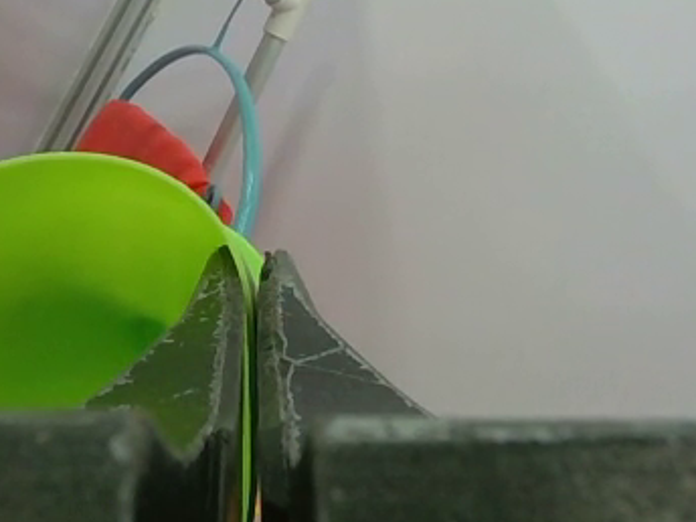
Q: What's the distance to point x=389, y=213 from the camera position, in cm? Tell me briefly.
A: The distance from the camera to point x=389, y=213 is 70.5 centimetres.
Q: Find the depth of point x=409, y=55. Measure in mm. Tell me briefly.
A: The estimated depth of point x=409, y=55 from the camera is 714 millimetres.
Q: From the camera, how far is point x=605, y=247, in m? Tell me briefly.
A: From where the picture was taken, point x=605, y=247 is about 0.629 metres away.
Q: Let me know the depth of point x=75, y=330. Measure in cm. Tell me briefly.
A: From where the picture was taken, point x=75, y=330 is about 16.2 centimetres away.
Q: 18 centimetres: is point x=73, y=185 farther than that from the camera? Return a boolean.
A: false
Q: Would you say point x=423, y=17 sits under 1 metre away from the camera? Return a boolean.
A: true
